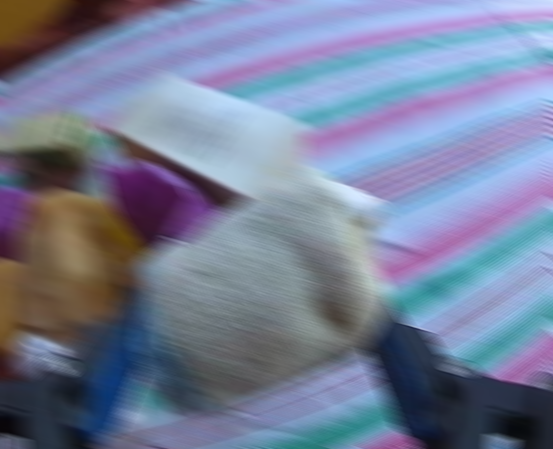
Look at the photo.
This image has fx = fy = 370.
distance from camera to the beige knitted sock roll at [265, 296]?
about 9.0 cm
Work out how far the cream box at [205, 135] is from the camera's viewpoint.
about 20.1 cm
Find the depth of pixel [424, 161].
about 24.3 cm
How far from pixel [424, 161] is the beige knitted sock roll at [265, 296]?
about 19.6 cm
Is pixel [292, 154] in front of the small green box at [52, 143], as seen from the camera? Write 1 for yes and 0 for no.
1
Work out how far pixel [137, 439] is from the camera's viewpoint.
about 17.0 cm
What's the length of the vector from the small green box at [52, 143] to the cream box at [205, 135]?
about 12.6 cm
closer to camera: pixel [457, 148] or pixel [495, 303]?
pixel [495, 303]
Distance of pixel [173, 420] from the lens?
about 17.5 cm
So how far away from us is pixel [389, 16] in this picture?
about 32.7 cm
